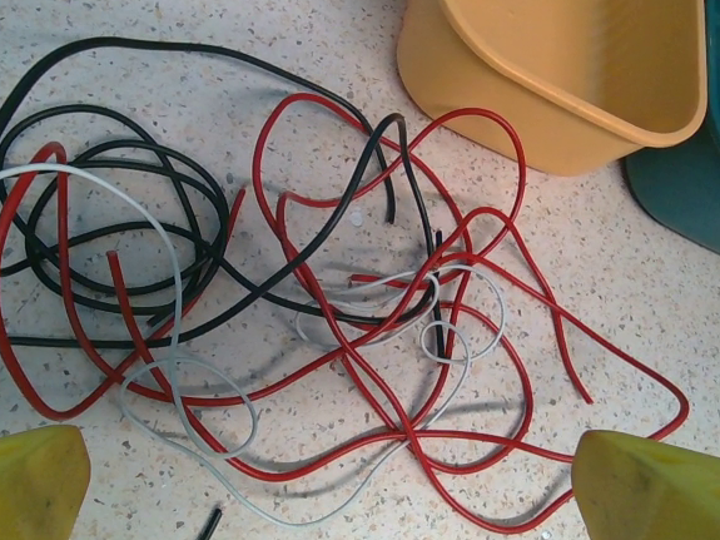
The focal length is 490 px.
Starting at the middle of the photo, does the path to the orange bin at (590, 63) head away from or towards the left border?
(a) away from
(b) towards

a

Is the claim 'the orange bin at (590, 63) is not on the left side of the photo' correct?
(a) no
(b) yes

b

